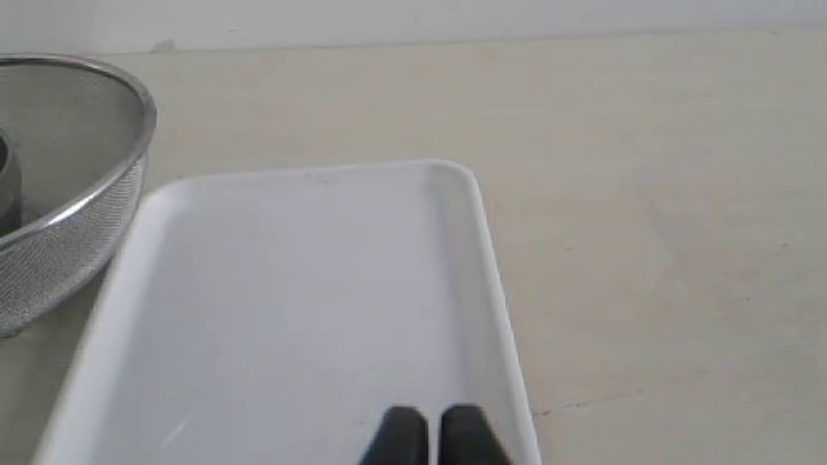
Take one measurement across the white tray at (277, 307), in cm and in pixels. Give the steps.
True span: about 19.8 cm
Opposite edges: (53, 414), (506, 313)
Span in pixels = sqrt((506 - 53)^2 + (414 - 313)^2) = 464 px
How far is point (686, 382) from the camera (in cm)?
35.0
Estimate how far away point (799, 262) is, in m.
0.414
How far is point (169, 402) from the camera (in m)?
0.353
